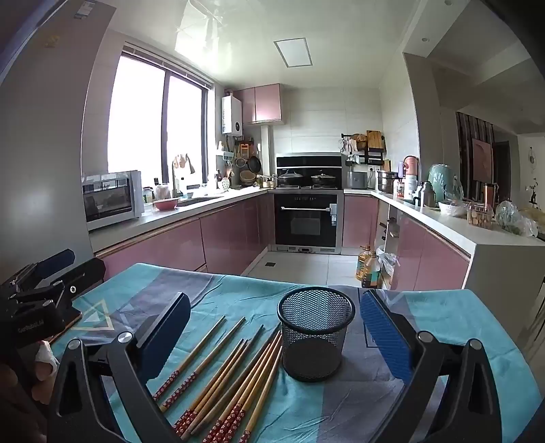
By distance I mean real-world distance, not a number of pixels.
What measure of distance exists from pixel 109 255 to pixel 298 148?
2689 mm

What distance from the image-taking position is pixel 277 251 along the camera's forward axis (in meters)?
2.64

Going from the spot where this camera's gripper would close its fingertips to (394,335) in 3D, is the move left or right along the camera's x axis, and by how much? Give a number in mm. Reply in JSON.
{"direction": "right", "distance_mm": 47}

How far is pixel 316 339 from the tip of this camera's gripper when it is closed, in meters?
0.10

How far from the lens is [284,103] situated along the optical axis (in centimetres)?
259.1

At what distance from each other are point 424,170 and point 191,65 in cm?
250.3

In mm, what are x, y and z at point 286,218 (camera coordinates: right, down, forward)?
(159, -204, 2526)

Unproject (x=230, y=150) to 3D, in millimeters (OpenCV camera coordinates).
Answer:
(-572, -1114, 2532)

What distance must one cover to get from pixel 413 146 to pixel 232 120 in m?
2.08

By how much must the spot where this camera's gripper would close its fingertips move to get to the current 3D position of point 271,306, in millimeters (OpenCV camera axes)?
(-5, 95, 243)

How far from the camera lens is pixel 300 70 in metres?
1.91

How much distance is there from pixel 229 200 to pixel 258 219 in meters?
0.78

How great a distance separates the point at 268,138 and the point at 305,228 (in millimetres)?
1393

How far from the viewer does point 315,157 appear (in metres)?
2.62

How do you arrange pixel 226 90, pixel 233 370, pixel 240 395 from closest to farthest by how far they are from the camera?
1. pixel 240 395
2. pixel 233 370
3. pixel 226 90

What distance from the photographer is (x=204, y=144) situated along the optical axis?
88.90 inches

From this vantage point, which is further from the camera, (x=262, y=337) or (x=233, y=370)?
(x=262, y=337)

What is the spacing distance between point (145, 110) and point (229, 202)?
45.60 inches

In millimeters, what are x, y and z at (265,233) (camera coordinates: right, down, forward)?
(-99, -27, 2601)

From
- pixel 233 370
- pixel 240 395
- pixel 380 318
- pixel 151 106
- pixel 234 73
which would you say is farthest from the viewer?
pixel 234 73

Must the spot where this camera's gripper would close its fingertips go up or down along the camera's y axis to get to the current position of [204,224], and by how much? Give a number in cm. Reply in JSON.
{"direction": "up", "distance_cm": 11.1}

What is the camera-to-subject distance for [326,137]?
259.7 cm

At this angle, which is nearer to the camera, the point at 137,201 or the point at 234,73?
the point at 137,201

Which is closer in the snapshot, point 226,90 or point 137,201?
point 137,201

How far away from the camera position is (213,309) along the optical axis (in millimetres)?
367

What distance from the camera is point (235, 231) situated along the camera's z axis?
1753mm

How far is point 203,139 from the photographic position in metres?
2.24
